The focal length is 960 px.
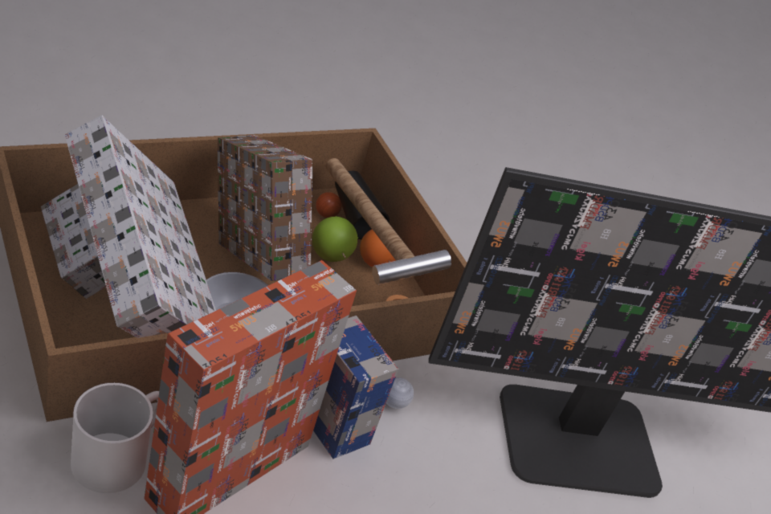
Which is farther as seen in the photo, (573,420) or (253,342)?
(573,420)

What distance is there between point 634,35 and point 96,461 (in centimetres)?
186.7

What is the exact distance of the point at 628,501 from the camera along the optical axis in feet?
4.286

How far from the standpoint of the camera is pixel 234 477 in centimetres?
113.4

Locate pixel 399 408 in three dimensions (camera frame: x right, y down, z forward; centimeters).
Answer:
(1.9, 20.6, 131.4)

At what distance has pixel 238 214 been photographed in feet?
4.591

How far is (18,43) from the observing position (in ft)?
5.792

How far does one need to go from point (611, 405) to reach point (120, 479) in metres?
0.655

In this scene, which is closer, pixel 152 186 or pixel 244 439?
pixel 244 439

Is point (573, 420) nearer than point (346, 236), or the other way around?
point (573, 420)

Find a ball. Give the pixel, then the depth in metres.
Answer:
[400,393], 1.301 metres

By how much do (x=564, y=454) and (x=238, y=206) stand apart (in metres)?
0.578

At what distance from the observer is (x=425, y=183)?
175.0cm

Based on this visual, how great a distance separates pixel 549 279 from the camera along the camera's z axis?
115.2 centimetres

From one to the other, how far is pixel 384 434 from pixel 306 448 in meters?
0.112

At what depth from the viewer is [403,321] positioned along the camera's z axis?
4.396 feet

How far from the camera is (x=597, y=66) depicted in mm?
2285

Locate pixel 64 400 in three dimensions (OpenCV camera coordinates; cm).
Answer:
(-38.7, 17.3, 116.2)
